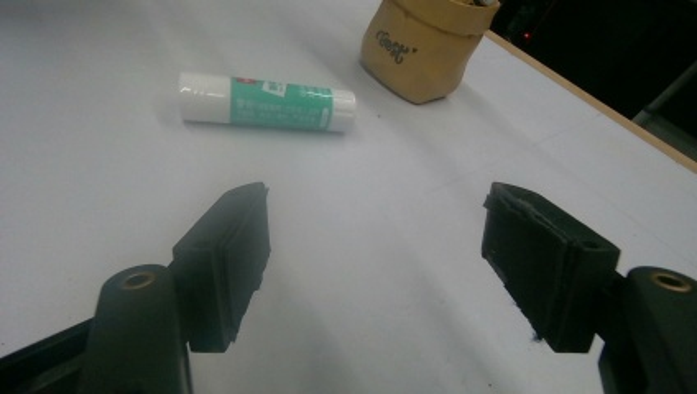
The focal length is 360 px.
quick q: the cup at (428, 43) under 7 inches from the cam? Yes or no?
no
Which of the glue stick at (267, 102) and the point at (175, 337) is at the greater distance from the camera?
glue stick at (267, 102)
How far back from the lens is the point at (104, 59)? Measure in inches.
8.5
